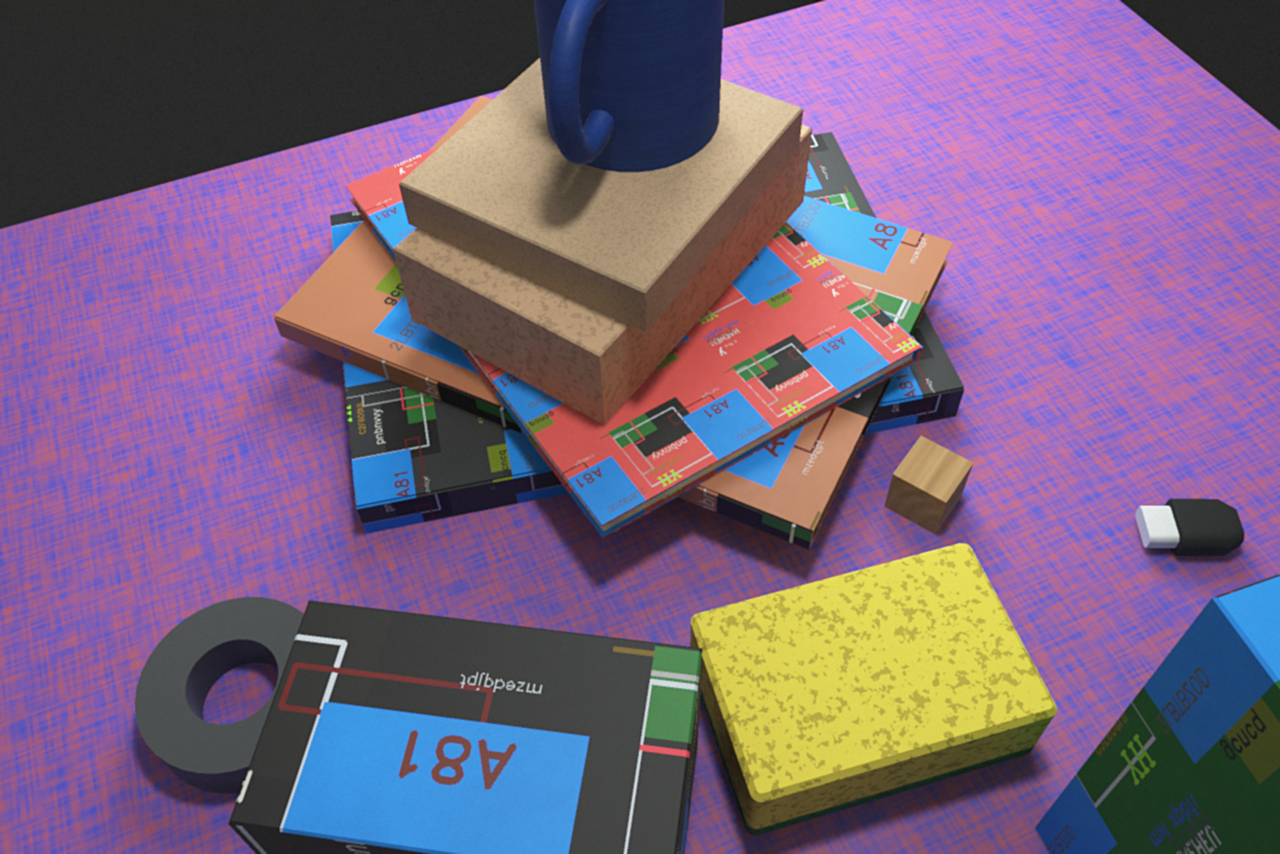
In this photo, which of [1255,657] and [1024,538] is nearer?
[1255,657]

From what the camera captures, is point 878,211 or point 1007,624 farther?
point 878,211

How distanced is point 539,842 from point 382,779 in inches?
1.89

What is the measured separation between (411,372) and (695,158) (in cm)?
14.4

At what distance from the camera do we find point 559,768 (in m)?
0.319

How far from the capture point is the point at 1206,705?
0.881 feet

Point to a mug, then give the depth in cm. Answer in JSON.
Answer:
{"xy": [630, 79], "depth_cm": 39.5}

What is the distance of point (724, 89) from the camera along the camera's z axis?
458mm

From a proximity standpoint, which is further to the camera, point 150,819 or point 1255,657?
point 150,819

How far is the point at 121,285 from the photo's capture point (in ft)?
1.786

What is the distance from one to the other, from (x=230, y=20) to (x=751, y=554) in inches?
85.96

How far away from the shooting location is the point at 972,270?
0.538m

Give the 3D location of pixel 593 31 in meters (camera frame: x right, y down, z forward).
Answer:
(-0.016, -0.132, 0.383)

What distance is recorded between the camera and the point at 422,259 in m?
0.434

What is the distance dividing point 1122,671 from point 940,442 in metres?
0.115

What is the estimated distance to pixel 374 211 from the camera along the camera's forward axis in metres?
0.512

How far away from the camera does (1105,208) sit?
0.562 metres

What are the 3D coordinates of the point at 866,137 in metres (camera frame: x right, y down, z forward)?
(0.119, -0.152, 0.598)
